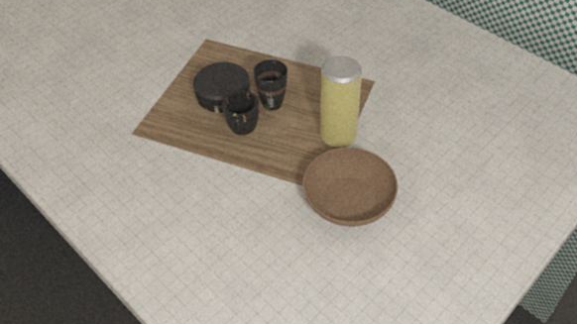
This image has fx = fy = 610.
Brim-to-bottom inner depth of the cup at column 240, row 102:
4.2 cm
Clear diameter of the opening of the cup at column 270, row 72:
4.8 cm
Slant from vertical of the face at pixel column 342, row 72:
90 degrees
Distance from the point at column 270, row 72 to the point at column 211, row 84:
8.9 cm
